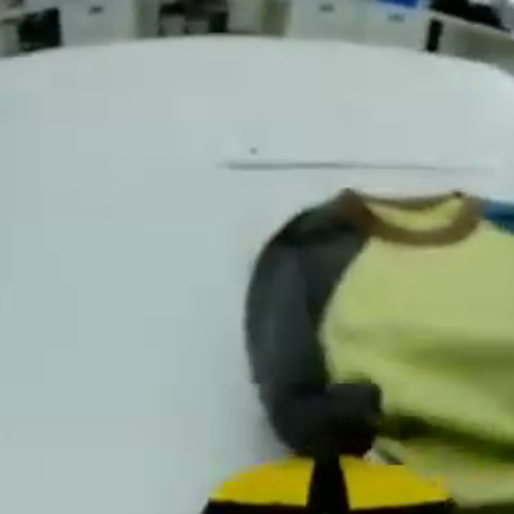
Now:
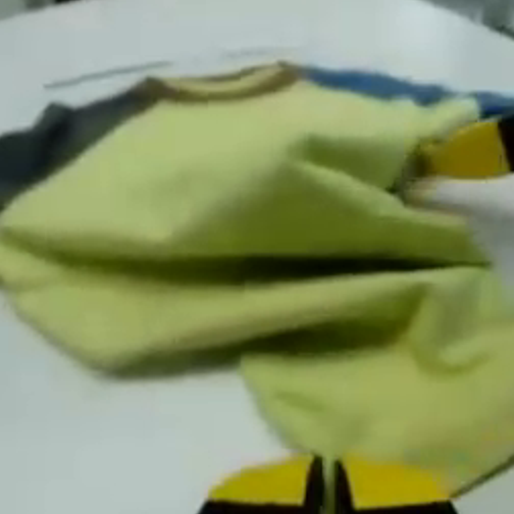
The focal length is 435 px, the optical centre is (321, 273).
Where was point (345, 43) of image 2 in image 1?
[503, 165]
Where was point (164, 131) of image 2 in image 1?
[385, 273]
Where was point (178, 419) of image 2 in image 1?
out of view
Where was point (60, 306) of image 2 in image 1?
hidden
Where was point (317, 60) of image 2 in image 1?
[486, 188]
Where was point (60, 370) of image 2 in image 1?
out of view
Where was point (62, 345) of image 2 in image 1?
hidden
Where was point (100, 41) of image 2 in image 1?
[266, 111]
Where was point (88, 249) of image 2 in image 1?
hidden
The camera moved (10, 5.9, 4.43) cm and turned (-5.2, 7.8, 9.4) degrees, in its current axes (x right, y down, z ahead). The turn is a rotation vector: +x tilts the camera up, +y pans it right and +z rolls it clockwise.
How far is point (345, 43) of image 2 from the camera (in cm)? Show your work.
Match in image 1: (503, 165)
Lens distortion: too large to triangulate
Depth ≈ 45.2 cm
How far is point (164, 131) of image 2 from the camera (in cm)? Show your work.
Match in image 1: (385, 273)
Lens distortion: too large to triangulate
Depth ≈ 25.1 cm
